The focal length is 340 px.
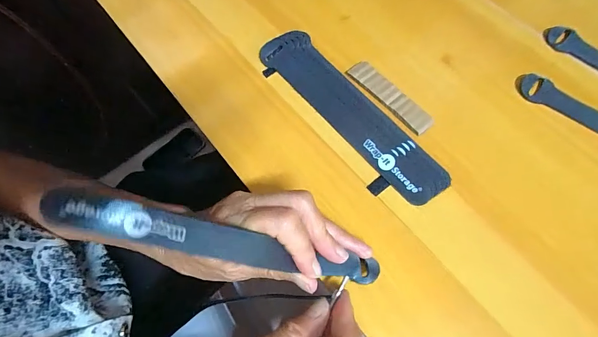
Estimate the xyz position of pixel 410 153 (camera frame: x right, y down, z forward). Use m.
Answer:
(0.090, -0.012, 0.272)

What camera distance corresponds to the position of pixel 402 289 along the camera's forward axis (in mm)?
238

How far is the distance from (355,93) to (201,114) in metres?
0.139

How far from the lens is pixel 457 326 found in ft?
0.744

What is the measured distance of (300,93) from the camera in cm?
30.7

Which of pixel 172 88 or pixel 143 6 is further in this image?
pixel 143 6

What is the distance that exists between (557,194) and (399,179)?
0.133 metres

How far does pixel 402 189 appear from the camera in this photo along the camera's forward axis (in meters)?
0.264

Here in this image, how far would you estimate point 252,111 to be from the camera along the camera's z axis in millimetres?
301

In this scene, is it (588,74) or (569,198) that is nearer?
(569,198)

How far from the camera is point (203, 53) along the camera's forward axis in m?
0.335

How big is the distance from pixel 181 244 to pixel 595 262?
298 millimetres

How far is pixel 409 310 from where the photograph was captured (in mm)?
233

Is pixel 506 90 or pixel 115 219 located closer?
pixel 115 219

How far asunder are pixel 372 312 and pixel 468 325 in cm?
6.4

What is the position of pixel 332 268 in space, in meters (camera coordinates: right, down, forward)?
(0.023, 0.067, 0.225)

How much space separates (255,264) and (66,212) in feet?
0.331

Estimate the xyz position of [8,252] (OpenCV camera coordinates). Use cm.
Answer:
(-20.6, 5.9, 23.7)

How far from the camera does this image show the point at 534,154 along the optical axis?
282mm

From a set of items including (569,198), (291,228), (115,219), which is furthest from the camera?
(569,198)

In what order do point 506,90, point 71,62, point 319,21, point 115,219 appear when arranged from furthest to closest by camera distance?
1. point 71,62
2. point 319,21
3. point 506,90
4. point 115,219

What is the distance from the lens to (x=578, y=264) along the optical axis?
0.255 m

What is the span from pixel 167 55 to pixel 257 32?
0.303ft
